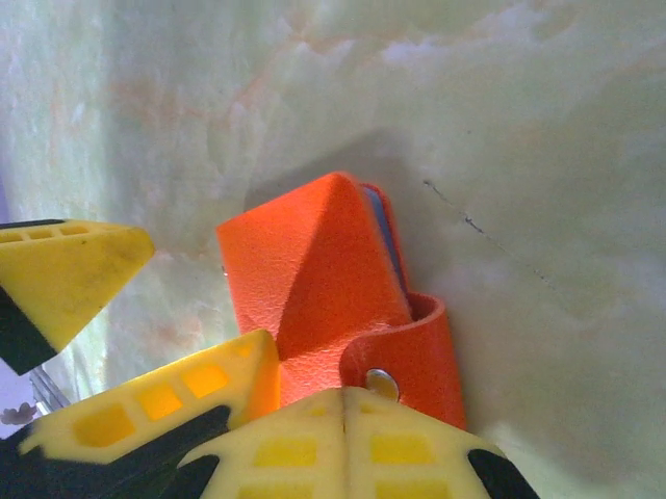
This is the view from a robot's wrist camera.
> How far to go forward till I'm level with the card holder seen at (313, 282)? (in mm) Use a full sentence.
Counting only the direction the gripper points, the card holder seen at (313, 282) is ahead of the jaw tips by 27 mm.
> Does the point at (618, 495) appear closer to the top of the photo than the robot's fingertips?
No.
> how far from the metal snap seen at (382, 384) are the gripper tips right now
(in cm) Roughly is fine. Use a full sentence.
The distance separating the metal snap seen at (382, 384) from the fingertips is 1 cm.
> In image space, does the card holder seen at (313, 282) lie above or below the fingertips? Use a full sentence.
The card holder seen at (313, 282) appears above the fingertips in the frame.
